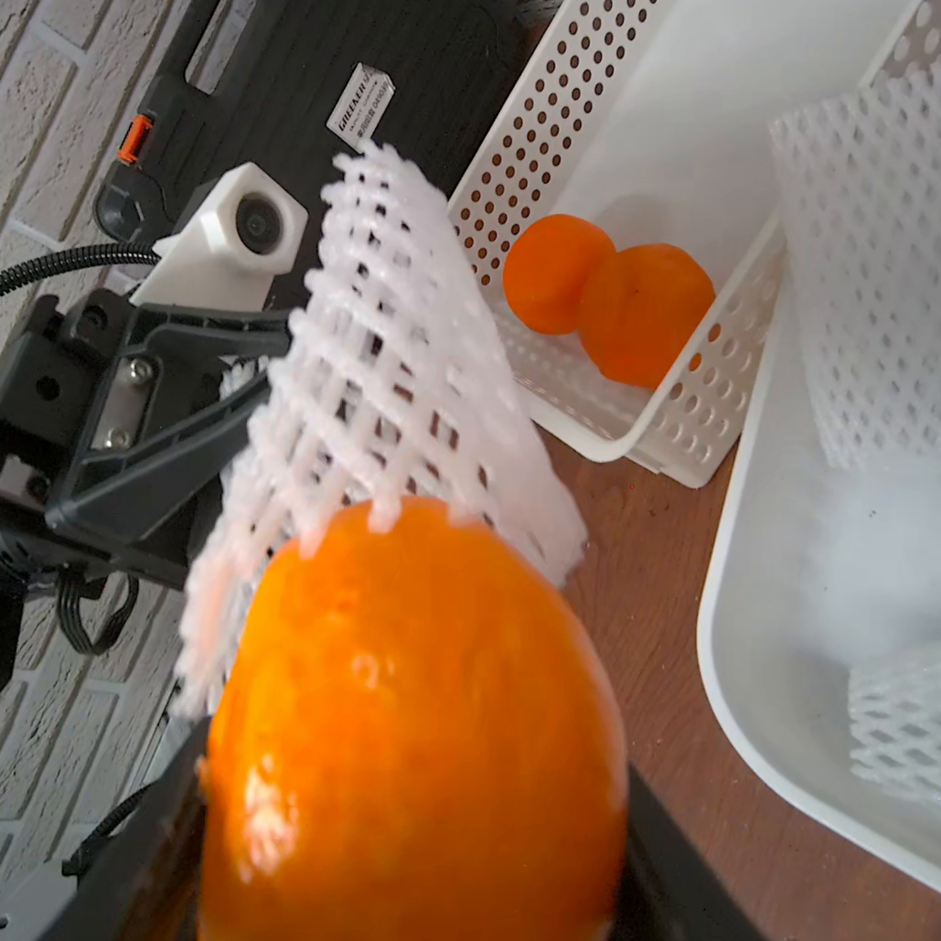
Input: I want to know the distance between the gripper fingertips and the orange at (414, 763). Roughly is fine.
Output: approx. 4 cm
